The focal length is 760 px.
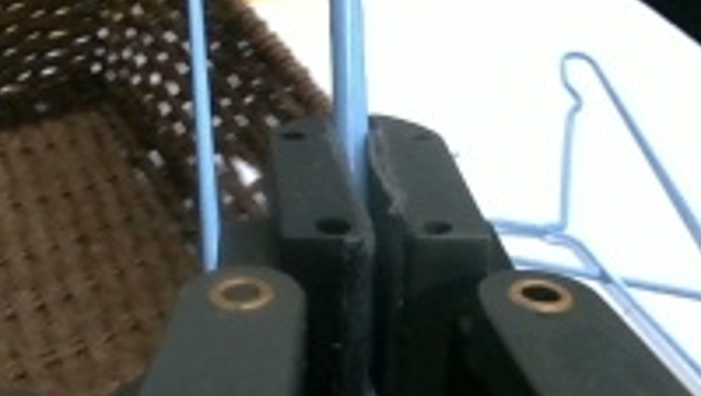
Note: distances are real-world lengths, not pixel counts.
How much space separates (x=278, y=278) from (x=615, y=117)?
52.1 cm

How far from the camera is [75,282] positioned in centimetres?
30.5

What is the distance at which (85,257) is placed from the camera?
1.036ft

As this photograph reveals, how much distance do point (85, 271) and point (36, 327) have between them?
0.112 feet

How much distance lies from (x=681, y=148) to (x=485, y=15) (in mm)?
174

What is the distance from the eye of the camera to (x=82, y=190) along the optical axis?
13.41 inches

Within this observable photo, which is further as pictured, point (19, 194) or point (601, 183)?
point (601, 183)

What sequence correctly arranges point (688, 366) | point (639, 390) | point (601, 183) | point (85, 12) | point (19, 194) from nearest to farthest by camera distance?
point (639, 390)
point (19, 194)
point (85, 12)
point (688, 366)
point (601, 183)

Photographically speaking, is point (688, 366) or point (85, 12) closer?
point (85, 12)

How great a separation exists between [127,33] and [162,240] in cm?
9.6

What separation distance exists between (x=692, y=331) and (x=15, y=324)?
0.346 m

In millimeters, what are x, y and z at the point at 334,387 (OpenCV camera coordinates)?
(-2, 23, 91)

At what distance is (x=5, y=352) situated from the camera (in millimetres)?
274

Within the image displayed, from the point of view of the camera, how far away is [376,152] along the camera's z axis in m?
0.111

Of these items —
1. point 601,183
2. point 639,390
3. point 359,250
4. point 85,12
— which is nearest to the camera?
point 639,390

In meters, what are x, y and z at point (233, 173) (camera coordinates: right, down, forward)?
(-0.049, -0.010, 0.312)

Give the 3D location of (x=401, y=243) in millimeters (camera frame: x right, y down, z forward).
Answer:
(6, 5, 89)

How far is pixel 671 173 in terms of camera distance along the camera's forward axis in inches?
20.87

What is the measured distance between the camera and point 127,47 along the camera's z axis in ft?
1.151

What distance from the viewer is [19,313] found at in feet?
0.940

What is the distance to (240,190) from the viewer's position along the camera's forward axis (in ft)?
1.011

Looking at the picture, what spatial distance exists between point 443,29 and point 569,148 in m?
0.131

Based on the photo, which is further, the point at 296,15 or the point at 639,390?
the point at 296,15
